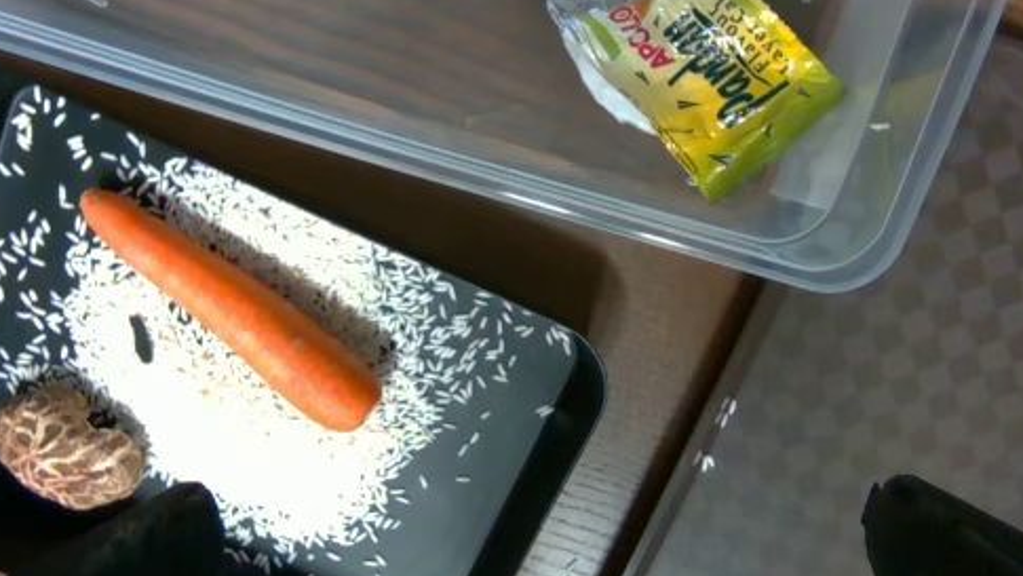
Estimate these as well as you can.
(1) Across, is the carrot bigger than 1.4 centimeters?
A. Yes
B. No
Solution: A
(2) Say the depth of the carrot.
A. 80.2 centimeters
B. 55.2 centimeters
C. 26.1 centimeters
D. 38.0 centimeters
Solution: C
(3) How long is the carrot in actual size?
A. 27.8 centimeters
B. 14.0 centimeters
Solution: B
